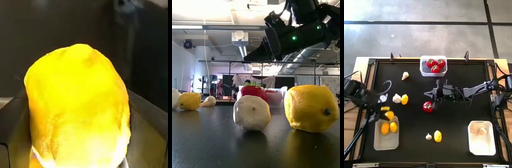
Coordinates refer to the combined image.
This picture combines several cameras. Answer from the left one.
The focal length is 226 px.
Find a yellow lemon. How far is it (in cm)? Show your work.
Position in the image: (78, 112)
Opposite edges: (30, 119), (129, 108)
Size in the image = sqrt((129 - 30)**2 + (119 - 108)**2) = 100 px
Actual size ~ 3.8 cm
Distance from the camera = focal length * actual size / size in the image = 226 * 3.8 / 100 = 8.6 cm
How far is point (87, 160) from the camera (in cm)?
8.0
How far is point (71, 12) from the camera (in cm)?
39.1
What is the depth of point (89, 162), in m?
0.080
